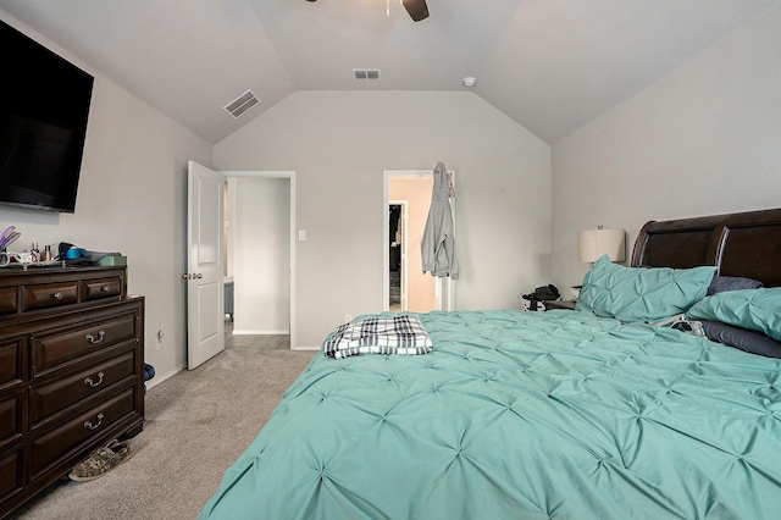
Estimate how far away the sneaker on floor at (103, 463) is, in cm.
180.0
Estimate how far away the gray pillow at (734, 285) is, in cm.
180.1
